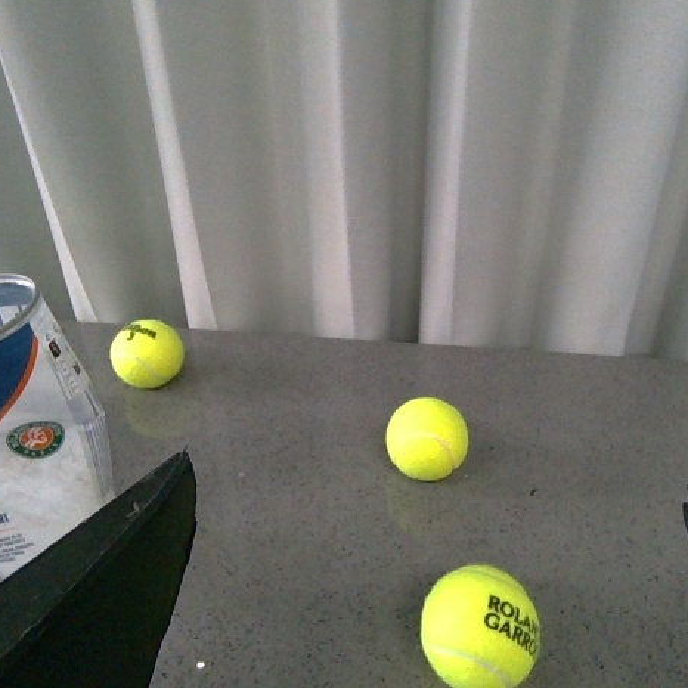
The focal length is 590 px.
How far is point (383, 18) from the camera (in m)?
0.524
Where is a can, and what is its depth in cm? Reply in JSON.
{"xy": [9, 448], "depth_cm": 30.2}
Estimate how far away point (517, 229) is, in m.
0.630
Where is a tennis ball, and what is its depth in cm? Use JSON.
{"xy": [479, 613], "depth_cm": 30.9}
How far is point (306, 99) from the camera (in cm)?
56.5
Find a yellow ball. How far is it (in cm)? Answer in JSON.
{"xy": [148, 355], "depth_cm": 57.2}
